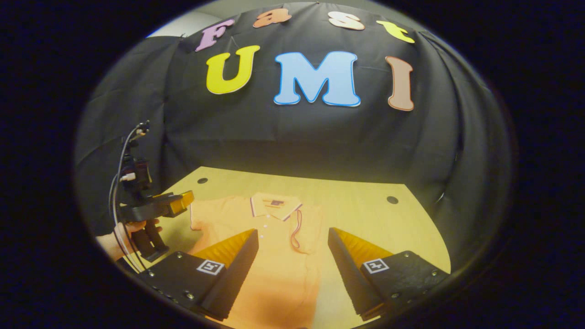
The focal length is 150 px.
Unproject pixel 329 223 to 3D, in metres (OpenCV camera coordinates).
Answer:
(0.106, 0.180, 0.388)

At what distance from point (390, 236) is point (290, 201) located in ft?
1.151

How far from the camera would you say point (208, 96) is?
1.884ft

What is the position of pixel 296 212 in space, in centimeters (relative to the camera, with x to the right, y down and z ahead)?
(1.0, 15.4, 43.3)

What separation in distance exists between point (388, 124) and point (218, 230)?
0.755 meters

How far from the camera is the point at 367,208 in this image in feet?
1.436

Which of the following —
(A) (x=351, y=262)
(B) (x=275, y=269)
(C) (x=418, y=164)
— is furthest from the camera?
(C) (x=418, y=164)

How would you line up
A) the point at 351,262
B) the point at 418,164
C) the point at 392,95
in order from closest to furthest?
1. the point at 351,262
2. the point at 392,95
3. the point at 418,164

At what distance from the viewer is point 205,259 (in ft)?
0.239

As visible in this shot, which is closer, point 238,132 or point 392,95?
point 392,95

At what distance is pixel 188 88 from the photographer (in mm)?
560

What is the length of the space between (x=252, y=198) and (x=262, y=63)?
66.0cm

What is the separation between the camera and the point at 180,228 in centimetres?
30.8

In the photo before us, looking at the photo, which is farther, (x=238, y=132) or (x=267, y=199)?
(x=238, y=132)

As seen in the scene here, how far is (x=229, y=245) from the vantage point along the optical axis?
0.339 ft

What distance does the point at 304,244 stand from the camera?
0.311 m

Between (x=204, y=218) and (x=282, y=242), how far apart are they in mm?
257

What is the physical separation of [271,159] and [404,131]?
637mm

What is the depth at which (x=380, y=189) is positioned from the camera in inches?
21.18

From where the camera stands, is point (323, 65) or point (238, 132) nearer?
point (323, 65)

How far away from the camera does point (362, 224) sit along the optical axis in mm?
373

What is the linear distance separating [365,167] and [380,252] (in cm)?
59.0

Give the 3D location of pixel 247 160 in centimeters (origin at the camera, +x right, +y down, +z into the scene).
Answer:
(-22.0, -4.2, 68.0)
